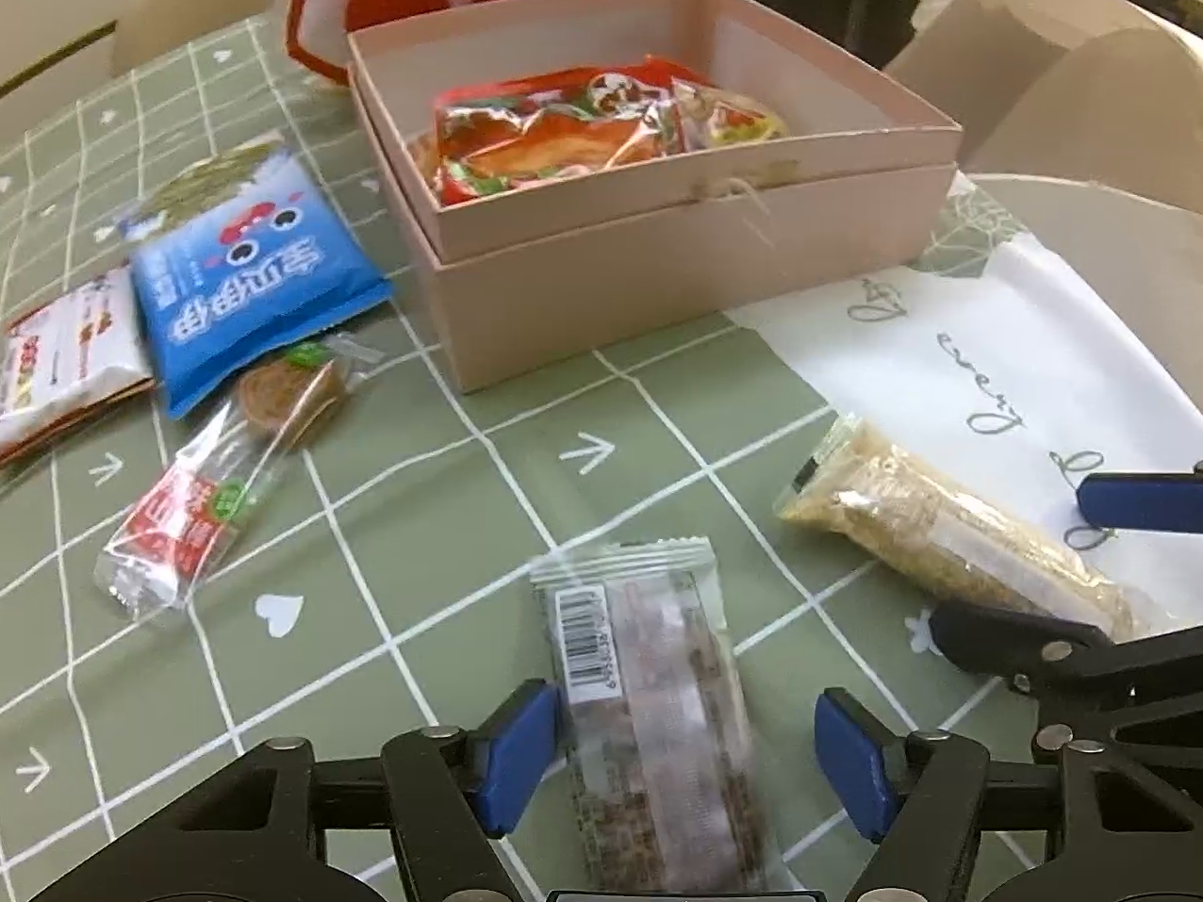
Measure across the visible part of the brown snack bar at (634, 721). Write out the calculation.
Physical span ≈ 3.9 cm
Endpoints: (564, 734), (744, 702)
Apparent span = √((744 - 564)² + (734 - 702)²) = 183 px
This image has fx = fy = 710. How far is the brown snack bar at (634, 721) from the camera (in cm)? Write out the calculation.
Distance from the camera = focal length × physical span / apparent span = 710 × 3.9 / 183 = 15.1 cm
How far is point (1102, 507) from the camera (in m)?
0.198
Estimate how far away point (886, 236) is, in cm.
25.1
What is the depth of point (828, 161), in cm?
20.8
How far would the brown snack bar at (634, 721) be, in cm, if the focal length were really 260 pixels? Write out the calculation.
Distance from the camera = focal length × physical span / apparent span = 260 × 3.9 / 183 = 5.5 cm
